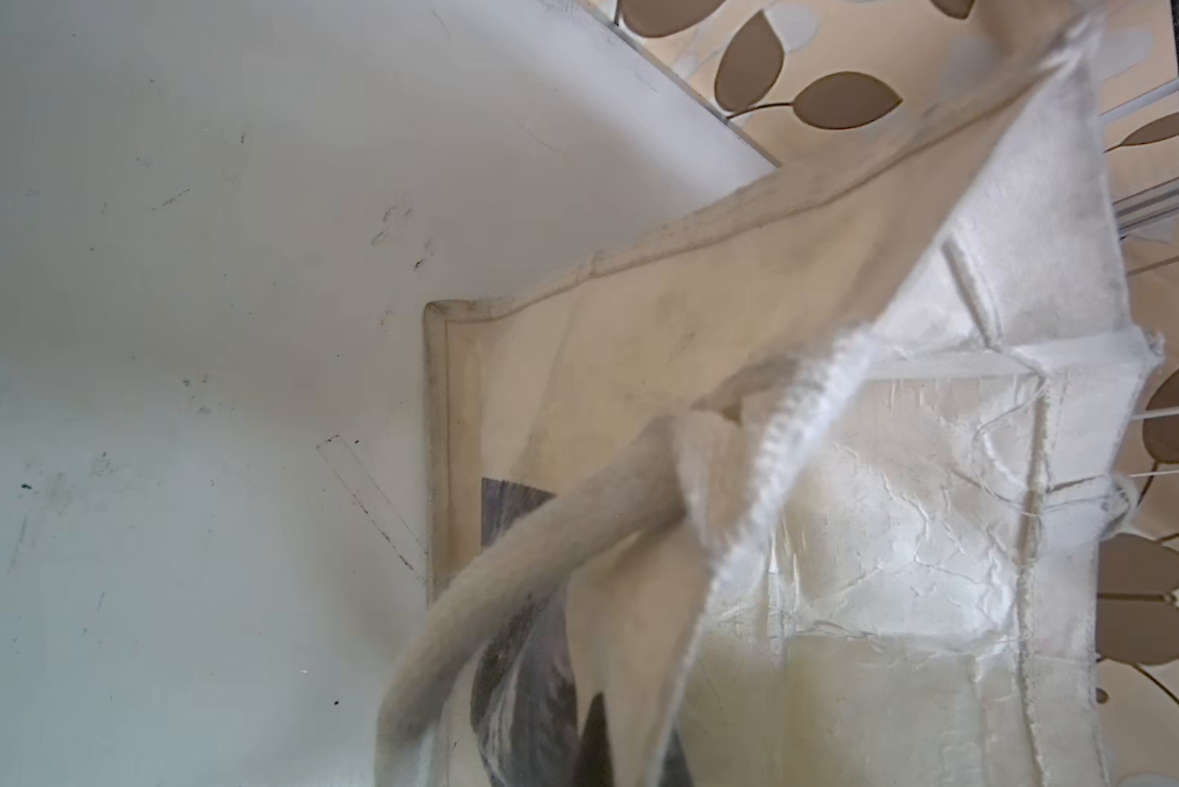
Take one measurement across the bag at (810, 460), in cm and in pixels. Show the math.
Real size ≈ 32.6 cm
Edges: (430, 460), (1112, 460)
Apparent size = 1112 − 430 = 682 px
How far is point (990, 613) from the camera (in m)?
0.276
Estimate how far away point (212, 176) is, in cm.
25.0
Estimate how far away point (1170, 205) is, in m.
0.663
